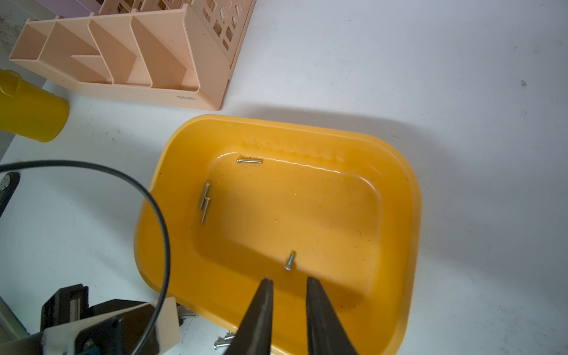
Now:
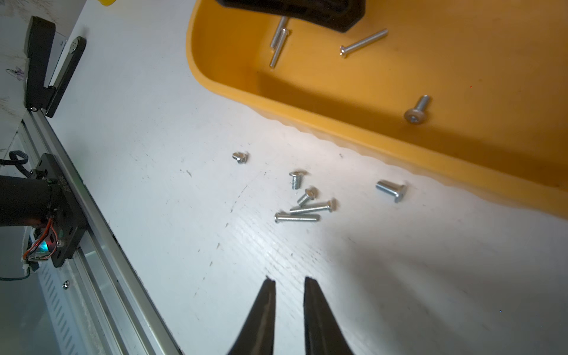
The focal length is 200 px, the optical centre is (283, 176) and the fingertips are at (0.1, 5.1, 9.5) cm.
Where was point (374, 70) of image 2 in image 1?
[266, 232]
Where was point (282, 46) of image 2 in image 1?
[207, 209]
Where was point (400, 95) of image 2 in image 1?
[281, 249]
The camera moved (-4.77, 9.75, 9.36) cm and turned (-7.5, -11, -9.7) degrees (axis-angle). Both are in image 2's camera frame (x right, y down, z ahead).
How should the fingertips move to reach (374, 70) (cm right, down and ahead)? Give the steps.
Same point in image 1: (266, 232)
Lens distortion: small, but non-square pixels can throw off triangulation
Depth by eye ~ 14.0 cm
Right of the camera ~ 6.4 cm
Down from the camera ~ -6.9 cm
From the fingertips = (right, down, depth) - fingertips = (6.4, -6.9, 14.0) - (0.1, 5.1, 9.5) = (6.3, -12.0, 4.5) cm
Would the fingertips close on that exact spot? no
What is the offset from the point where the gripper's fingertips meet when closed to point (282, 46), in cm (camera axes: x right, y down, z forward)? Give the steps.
Same point in image 1: (207, 209)
Lens distortion: small, but non-square pixels can throw off triangulation
Depth by eye ~ 17.4 cm
Right of the camera ~ -0.2 cm
Down from the camera ~ -10.6 cm
From the fingertips = (right, down, depth) - fingertips = (-0.2, -10.6, 17.4) - (0.1, 5.1, 9.5) = (-0.3, -15.7, 7.9) cm
Would the fingertips close on that exact spot? no
